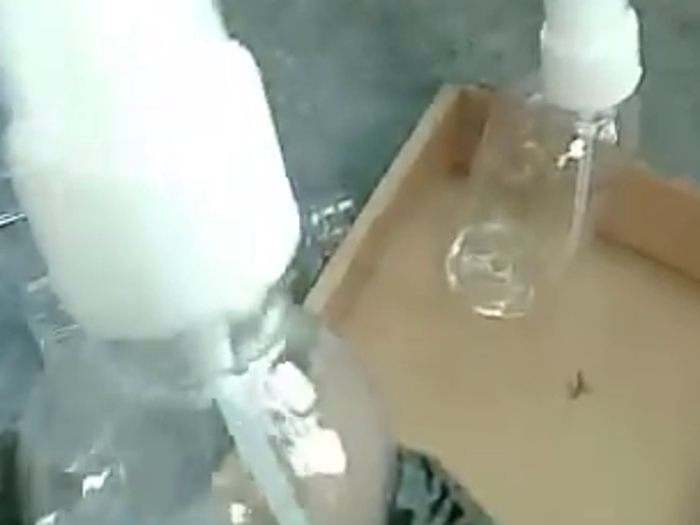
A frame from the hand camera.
Judging from the image, how far is point (x=256, y=473) from point (x=597, y=141)?
[A] 1371 millimetres
[B] 722 millimetres
[C] 380 millimetres
[D] 200 millimetres
D

Judging from the image, how far is point (x=457, y=381) from point (x=463, y=224)?
[A] 55 millimetres
[B] 85 millimetres
A

Judging from the image, how far is point (x=374, y=367) from point (x=26, y=270)?
[A] 86 millimetres
[B] 124 millimetres
B

Give me the depth of point (x=463, y=224).
[A] 173 millimetres
[B] 360 millimetres
[C] 1563 millimetres
[D] 750 millimetres
B

How far is point (x=374, y=367) from me, looking through this camera?
[A] 1066 millimetres
[B] 604 millimetres
[C] 1880 millimetres
[D] 343 millimetres
D

Estimate the distance from the camera to point (x=302, y=150).
[A] 621 millimetres
[B] 1659 millimetres
[C] 1015 millimetres
[D] 380 millimetres
D

